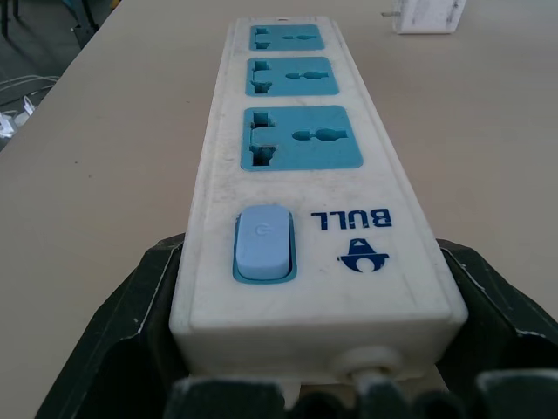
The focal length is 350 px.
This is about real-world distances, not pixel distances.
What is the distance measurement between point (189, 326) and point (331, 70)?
0.110 meters

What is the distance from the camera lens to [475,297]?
0.208 feet

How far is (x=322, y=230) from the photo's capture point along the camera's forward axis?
73 millimetres

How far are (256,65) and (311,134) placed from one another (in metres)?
0.056

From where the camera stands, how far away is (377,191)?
0.269 ft

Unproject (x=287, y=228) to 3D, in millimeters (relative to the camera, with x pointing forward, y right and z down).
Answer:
(70, 3, 4)

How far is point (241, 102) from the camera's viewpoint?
115mm

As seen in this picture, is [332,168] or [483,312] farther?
[332,168]

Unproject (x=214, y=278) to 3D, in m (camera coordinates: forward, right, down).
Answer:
(0.066, -0.012, 0.013)

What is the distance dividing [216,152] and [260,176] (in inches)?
0.68

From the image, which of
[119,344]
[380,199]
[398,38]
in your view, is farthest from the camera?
[398,38]

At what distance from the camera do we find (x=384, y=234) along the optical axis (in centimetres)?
7.2

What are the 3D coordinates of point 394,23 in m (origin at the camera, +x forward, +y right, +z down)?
(0.263, 0.092, -0.143)

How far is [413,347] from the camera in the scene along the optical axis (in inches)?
2.62

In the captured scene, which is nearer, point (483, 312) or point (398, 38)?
point (483, 312)

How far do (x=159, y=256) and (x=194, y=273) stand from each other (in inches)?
0.55

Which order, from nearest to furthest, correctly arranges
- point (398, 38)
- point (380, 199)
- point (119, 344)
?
point (119, 344), point (380, 199), point (398, 38)

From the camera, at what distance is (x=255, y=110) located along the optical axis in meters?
0.111

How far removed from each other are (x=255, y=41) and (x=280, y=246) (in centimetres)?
12.0

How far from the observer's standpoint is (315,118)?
0.351ft

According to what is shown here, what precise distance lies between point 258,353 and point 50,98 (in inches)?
8.04

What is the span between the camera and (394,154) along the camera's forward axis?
94 millimetres

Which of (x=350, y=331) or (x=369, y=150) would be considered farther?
(x=369, y=150)
